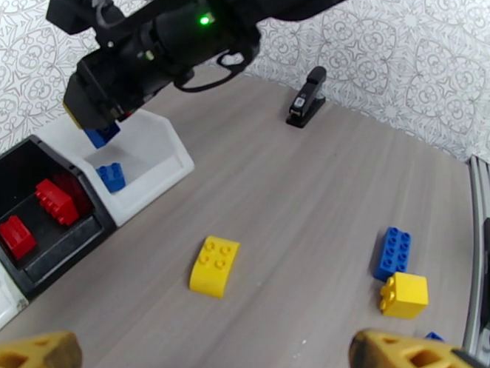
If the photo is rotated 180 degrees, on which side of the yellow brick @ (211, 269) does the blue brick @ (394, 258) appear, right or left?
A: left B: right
A
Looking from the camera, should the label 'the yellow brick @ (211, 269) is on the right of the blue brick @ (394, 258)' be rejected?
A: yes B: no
A
